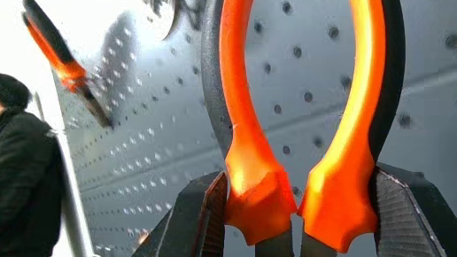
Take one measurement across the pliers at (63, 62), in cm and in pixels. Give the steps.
Real span ≈ 15.5 cm
Edges: (23, 3), (107, 126)
Span in pixels = √((107 - 23)² + (126 - 3)²) = 149 px
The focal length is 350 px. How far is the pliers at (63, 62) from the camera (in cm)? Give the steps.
Distance = focal length × real span / span in pixels = 350 × 15.5 / 149 = 36.4 cm
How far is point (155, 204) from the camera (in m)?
0.374
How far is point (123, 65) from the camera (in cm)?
36.2
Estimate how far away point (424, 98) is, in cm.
14.6
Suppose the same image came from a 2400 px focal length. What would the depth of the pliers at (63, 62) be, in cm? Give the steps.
Distance = focal length × real span / span in pixels = 2400 × 15.5 / 149 = 249.7 cm
